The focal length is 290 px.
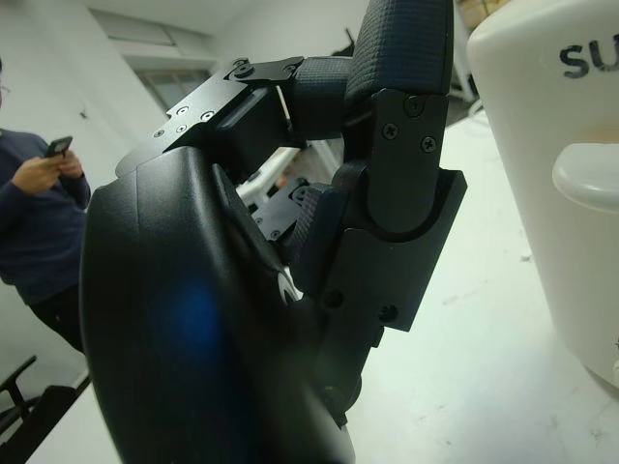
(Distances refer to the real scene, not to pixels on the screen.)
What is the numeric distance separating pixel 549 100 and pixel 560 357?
13.2cm

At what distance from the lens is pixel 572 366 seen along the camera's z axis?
0.130 metres

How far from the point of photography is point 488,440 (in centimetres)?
12.7

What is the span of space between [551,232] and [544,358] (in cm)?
8.5

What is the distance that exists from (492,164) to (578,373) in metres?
0.221

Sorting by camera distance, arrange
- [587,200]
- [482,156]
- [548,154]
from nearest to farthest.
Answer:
[587,200]
[548,154]
[482,156]

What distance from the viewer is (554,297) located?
0.383 feet

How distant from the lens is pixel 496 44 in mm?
74

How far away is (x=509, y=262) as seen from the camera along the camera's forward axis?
194 mm

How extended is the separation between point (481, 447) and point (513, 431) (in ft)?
0.051

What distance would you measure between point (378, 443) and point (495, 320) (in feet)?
0.316

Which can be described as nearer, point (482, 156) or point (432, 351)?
point (432, 351)

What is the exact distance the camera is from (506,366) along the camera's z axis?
14.7 centimetres

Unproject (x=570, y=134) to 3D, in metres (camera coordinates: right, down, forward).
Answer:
(0.065, -0.022, 0.069)

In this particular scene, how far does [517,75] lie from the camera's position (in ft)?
0.238

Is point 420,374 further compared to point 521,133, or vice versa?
point 420,374

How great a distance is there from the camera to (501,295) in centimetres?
17.9

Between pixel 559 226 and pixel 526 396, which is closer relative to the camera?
pixel 559 226

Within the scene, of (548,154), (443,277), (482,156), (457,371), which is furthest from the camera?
(482,156)

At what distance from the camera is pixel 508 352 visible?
0.151 metres

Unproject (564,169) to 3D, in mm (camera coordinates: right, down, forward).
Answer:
(57, -12, 62)

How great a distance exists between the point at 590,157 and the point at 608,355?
0.302 feet

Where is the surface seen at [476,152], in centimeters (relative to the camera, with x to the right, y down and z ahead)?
(20.0, -8.3, 33.0)
